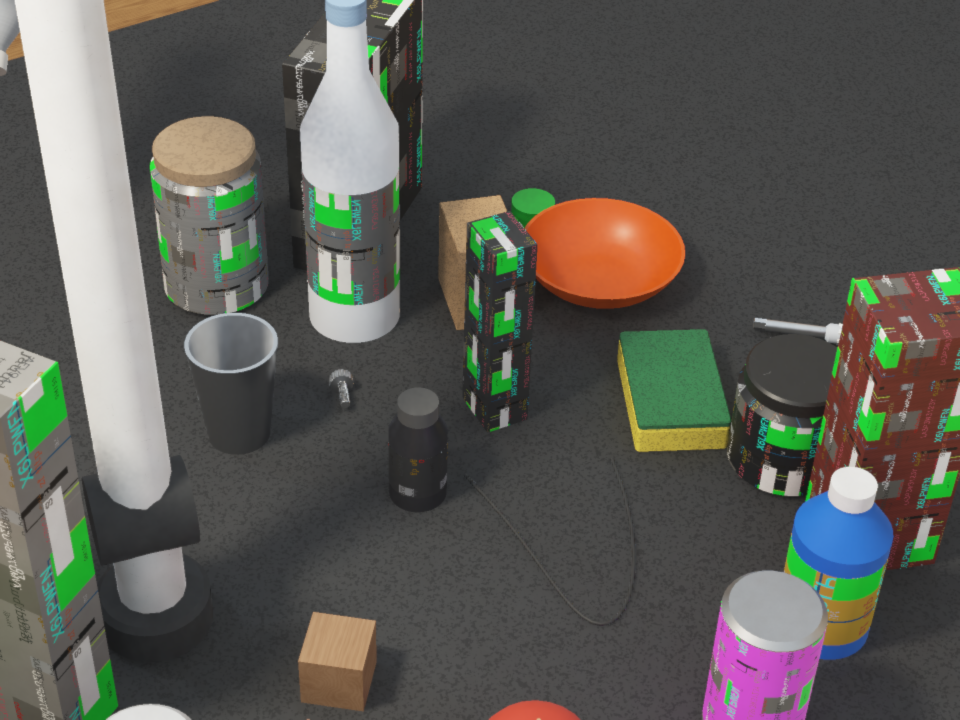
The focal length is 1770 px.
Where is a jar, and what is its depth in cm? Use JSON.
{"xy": [780, 412], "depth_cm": 128.9}
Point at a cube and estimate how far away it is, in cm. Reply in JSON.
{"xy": [337, 661], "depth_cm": 115.8}
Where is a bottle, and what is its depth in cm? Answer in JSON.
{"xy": [417, 452], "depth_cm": 127.9}
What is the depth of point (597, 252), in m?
1.557
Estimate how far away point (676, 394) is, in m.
1.381
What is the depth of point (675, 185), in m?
1.643
